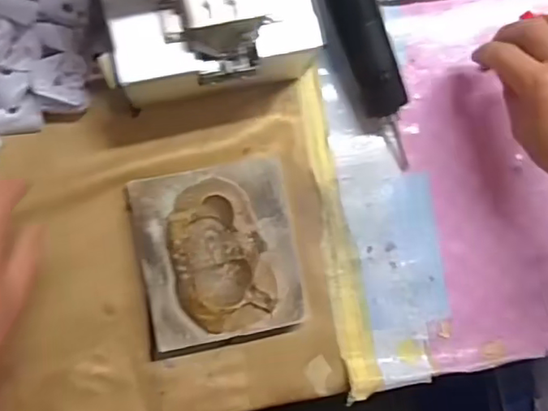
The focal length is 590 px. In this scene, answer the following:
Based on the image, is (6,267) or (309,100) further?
(309,100)

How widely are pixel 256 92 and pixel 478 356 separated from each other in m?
0.26

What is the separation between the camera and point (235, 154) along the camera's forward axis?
419 millimetres

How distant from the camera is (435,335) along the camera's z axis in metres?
0.43

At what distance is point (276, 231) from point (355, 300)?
84mm

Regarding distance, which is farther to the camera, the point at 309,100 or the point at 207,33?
the point at 309,100

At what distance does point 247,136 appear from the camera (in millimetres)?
422

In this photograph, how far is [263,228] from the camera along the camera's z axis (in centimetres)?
39.8

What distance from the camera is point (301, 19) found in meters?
0.35

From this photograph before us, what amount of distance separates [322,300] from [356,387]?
66 mm

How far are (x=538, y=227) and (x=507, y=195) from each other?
3.4 cm

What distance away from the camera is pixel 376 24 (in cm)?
40.1

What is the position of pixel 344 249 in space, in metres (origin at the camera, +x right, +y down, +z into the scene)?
(0.051, 0.032, 0.426)

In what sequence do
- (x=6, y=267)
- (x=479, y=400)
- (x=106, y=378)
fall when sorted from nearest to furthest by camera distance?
(x=6, y=267), (x=106, y=378), (x=479, y=400)

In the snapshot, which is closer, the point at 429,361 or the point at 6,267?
the point at 6,267

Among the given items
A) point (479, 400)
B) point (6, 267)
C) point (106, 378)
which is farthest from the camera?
point (479, 400)

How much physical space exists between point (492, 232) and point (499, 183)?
0.04 meters

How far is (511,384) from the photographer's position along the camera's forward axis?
32.39 inches

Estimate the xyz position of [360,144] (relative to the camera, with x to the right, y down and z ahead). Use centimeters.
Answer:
(6.3, -4.5, 43.1)

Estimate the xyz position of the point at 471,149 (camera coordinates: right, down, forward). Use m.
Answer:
(0.149, -0.043, 0.443)

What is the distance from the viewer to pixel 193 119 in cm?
42.3

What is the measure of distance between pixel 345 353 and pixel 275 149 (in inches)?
6.16

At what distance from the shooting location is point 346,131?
43.1 cm
